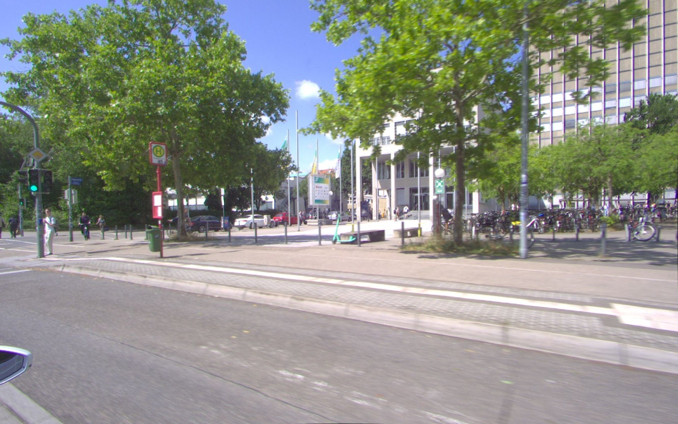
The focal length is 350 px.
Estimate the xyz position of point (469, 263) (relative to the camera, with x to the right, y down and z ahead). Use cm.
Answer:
(293, 98, 781)

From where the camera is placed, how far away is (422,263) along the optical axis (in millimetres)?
8038

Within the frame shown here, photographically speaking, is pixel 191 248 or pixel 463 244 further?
pixel 191 248

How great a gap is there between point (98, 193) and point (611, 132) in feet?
150

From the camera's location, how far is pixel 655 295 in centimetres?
507

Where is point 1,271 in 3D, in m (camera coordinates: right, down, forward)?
(-9.40, 1.43, 9.64)

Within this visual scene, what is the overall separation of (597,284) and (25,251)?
20.8 metres

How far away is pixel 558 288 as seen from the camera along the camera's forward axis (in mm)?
5445

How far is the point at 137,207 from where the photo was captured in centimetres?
4230

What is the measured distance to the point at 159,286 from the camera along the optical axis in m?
7.07

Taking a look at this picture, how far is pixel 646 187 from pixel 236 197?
50005mm

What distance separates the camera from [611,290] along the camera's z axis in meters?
5.32

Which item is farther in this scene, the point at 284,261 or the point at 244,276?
the point at 284,261

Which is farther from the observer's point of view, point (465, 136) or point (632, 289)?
point (465, 136)

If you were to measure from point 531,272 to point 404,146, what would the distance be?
5509 millimetres

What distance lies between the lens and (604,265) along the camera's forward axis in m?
7.37

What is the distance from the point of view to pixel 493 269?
7153 mm

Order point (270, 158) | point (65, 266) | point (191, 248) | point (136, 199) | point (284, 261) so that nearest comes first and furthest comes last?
1. point (284, 261)
2. point (65, 266)
3. point (191, 248)
4. point (270, 158)
5. point (136, 199)

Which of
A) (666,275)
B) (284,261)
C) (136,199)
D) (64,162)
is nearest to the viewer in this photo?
(666,275)

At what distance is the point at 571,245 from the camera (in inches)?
488

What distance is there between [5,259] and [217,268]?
10.8 metres

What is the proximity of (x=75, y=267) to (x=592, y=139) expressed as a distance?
23.4 meters

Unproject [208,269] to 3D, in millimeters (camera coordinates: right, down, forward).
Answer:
(-3007, 1120, 7942)
